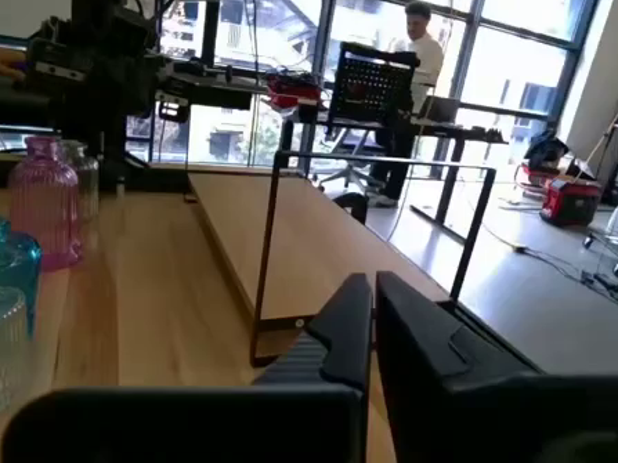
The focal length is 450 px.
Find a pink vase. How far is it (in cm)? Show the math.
Position in the image: (42, 181)
Edges: (42, 137), (45, 269)
Apparent size = √((45 − 42)² + (269 − 137)²) = 132 px
Actual size ≈ 13.0 cm
Depth = focal length × actual size / apparent size = 450 × 13.0 / 132 = 44.3 cm
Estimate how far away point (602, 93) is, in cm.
476.7
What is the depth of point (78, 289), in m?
0.427
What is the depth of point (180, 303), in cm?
43.7
